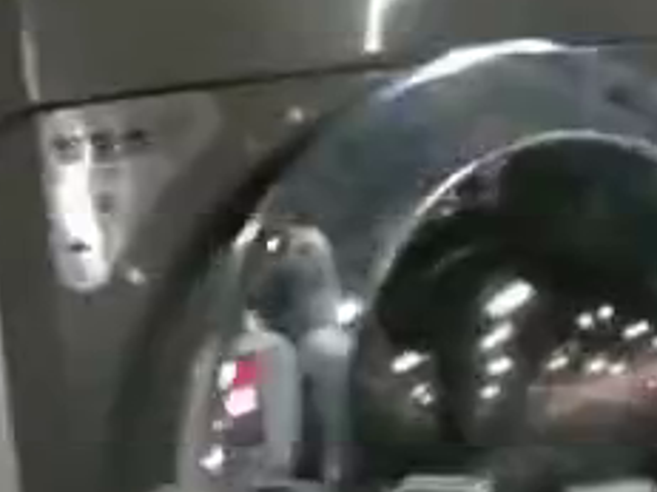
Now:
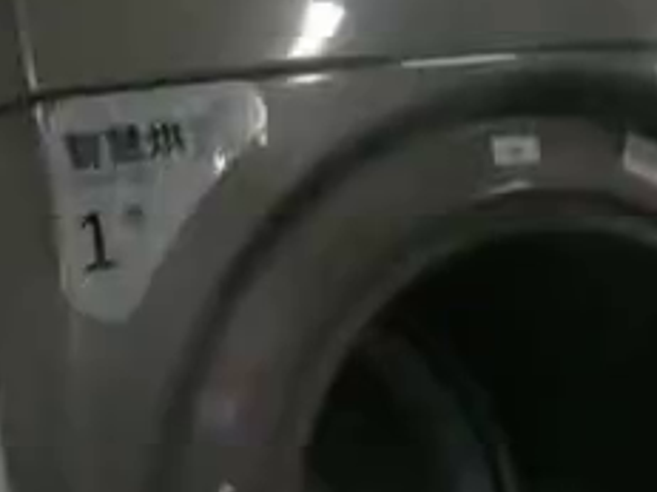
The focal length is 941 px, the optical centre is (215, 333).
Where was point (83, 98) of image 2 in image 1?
[71, 109]
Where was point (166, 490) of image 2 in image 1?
[127, 432]
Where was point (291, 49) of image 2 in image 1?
[248, 63]
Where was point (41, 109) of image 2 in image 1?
[38, 119]
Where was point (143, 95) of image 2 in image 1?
[119, 105]
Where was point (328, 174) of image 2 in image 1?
[275, 171]
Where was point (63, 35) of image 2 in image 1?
[57, 57]
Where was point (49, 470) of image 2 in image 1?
[39, 413]
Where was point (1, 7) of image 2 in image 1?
[8, 34]
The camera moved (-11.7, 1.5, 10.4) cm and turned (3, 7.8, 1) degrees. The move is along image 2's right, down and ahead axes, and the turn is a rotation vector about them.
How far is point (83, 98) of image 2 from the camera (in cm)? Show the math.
In image 1: (71, 109)
Lens distortion: small
With the camera's turn undone = (71, 109) rotated by (-3, -7.8, -1) degrees = (-65, 158)
Disparity in x = -65 - 83 = -148 px
Pixels from centre = -65 - 215 = -280 px
Depth = (focal length * move right - pixels from centre * move ahead) / disparity = (941 * (-11.7) - (-280) * 10.4) / (-148) = (-11009.7 - (-2912)) / (-148) = -8097.7 / (-148) = 54.7 cm
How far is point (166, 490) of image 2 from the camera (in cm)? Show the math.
In image 1: (127, 432)
Lens distortion: small
With the camera's turn undone = (127, 432) rotated by (-3, -7.8, -1) degrees = (-4, 488)
Disparity in x = -4 - 166 = -170 px
Pixels from centre = -4 - 215 = -219 px
Depth = (focal length * move right - pixels from centre * move ahead) / disparity = (941 * (-11.7) - (-219) * 10.4) / (-170) = (-11009.7 - (-2277.6)) / (-170) = -8732.1 / (-170) = 51.4 cm
